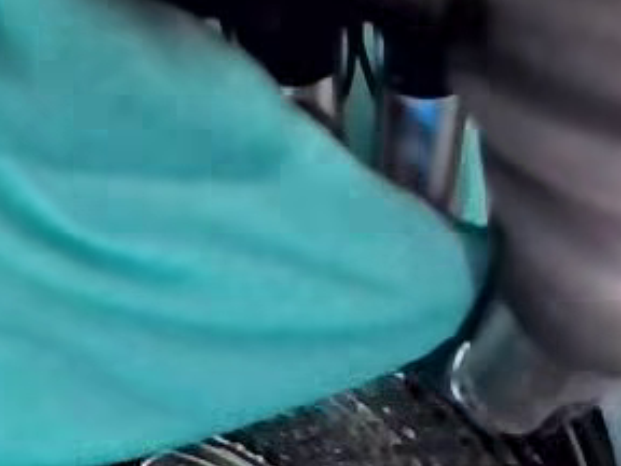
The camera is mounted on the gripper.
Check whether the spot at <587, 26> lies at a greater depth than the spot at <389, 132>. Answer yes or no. No
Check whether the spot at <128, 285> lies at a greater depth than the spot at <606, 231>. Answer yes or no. Yes
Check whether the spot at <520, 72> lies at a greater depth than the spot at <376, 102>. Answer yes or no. No
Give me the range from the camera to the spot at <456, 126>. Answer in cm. Around 9.0 cm
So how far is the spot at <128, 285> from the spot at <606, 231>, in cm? Around 6.3 cm
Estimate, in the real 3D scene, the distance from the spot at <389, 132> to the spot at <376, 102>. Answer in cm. Around 0.4 cm
